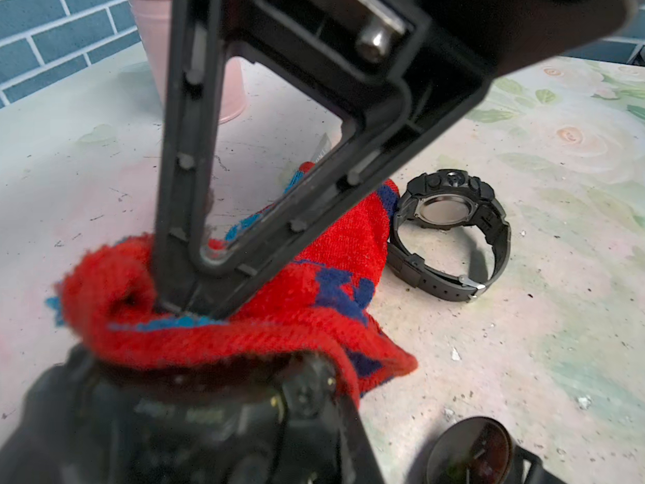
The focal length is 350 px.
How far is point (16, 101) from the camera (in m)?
0.434
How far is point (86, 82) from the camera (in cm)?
43.7
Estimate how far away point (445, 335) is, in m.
0.200
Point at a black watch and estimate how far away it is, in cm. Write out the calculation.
Pixel: (447, 199)
Edge pixels: (426, 291), (477, 177)
Apparent size = √((477 − 426)² + (291 − 177)²) = 125 px
Real size ≈ 7.4 cm
Depth = focal length × real size / apparent size = 350 × 7.4 / 125 = 20.7 cm
